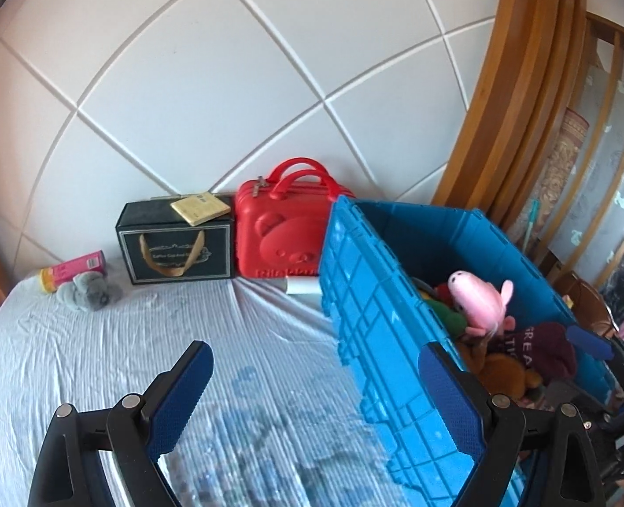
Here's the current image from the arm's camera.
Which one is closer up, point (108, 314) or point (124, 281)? point (108, 314)
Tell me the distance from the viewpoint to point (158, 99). about 18.3 inches
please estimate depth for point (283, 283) about 28.3 inches
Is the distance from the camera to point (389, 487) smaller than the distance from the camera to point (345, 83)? yes
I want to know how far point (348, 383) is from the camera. about 20.8 inches
